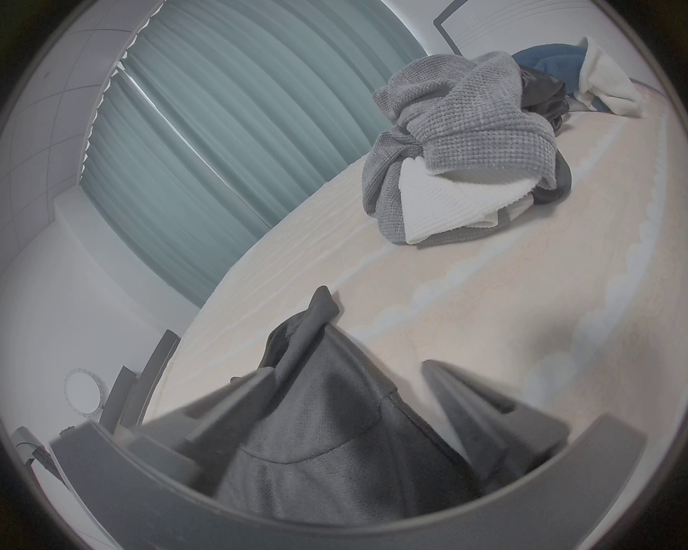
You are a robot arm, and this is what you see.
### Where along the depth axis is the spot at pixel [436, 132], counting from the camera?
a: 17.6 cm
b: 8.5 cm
b: 8.5 cm

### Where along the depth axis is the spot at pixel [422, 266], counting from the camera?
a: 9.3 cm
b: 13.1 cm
b: 13.1 cm

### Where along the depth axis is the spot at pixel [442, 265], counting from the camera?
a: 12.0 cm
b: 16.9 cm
a: 12.0 cm

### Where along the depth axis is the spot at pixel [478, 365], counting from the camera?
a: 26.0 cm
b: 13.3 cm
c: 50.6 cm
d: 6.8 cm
d: 6.8 cm

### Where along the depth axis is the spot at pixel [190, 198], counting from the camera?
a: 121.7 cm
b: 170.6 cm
a: 121.7 cm

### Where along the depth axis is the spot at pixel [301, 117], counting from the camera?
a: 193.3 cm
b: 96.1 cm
b: 96.1 cm

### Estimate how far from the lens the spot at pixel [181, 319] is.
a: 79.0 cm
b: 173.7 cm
b: 173.7 cm

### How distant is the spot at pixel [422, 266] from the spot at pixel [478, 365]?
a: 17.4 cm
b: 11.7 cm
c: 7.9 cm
c: 7.9 cm

